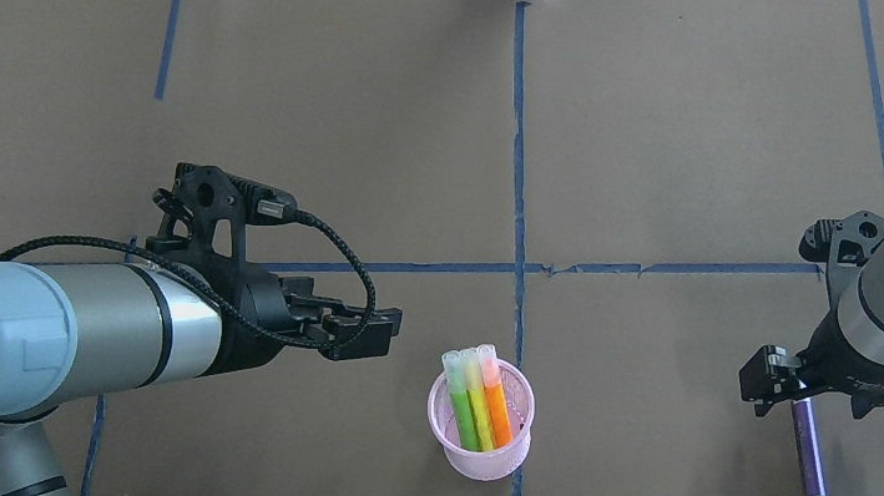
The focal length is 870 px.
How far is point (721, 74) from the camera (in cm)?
98.5
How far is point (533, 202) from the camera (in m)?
0.925
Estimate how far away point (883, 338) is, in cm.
60.4
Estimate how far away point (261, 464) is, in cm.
82.3
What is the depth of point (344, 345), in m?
0.606
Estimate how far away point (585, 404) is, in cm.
85.0
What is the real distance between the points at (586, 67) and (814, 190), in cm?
28.9
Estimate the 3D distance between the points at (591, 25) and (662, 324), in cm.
38.6
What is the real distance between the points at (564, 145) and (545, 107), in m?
0.056
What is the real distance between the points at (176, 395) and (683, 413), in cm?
49.3
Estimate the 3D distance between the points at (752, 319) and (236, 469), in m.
0.526
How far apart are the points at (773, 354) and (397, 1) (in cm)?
63.6
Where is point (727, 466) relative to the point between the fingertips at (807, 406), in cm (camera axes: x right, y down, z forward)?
-6.9, 5.7, 2.2
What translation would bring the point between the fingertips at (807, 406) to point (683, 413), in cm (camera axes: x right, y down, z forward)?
-10.6, 0.8, 4.4
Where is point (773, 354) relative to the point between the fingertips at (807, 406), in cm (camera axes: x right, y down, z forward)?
-5.6, -4.6, -9.4
